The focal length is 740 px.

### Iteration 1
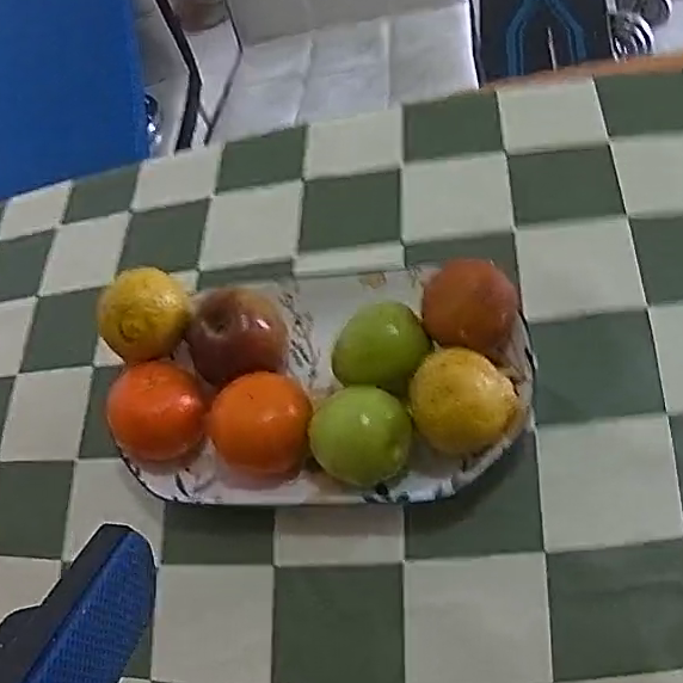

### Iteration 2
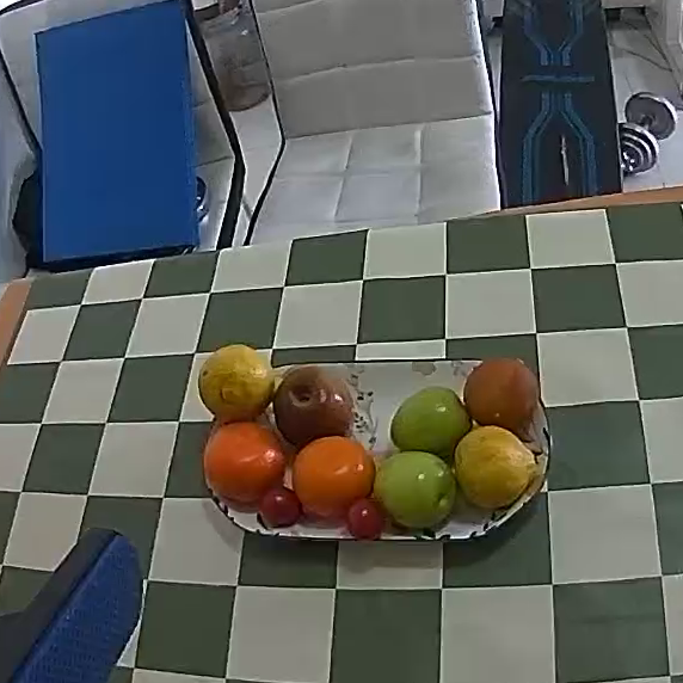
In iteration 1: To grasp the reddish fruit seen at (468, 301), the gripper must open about 0.055 m.
